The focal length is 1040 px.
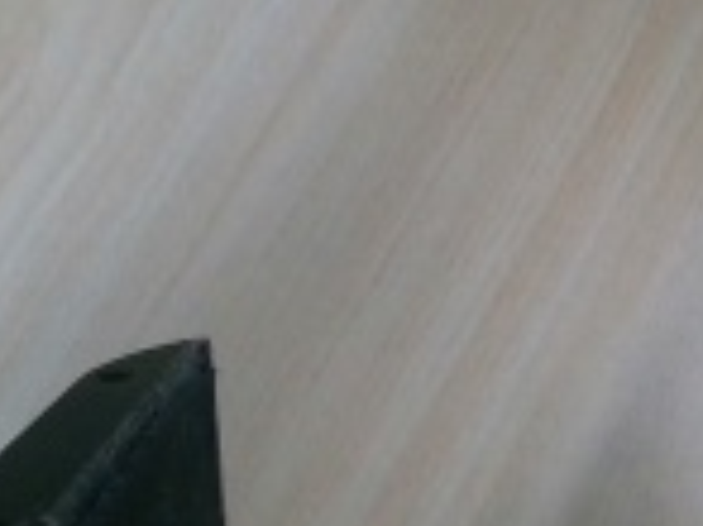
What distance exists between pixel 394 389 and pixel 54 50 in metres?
0.081

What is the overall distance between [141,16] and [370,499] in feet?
0.297

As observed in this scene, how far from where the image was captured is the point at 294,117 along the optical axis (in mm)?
177

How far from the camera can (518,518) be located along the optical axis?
0.154 m

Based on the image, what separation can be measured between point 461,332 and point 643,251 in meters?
0.033

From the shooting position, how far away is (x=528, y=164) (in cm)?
17.1

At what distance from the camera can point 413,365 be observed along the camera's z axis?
0.533ft

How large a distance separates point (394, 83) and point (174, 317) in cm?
5.3

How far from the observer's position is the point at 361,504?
0.514 ft

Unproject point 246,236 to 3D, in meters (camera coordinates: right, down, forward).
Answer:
(-0.016, -0.004, 0.171)

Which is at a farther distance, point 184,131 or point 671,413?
point 184,131

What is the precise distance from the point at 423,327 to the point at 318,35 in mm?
54

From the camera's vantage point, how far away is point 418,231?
0.169m

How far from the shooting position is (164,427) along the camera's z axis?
87 mm

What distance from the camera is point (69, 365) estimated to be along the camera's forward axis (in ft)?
0.546

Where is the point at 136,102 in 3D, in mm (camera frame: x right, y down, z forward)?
(-35, -26, 180)

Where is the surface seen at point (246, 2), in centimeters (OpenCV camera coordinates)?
(-1.7, -4.4, 18.4)

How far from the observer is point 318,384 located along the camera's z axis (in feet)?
0.534
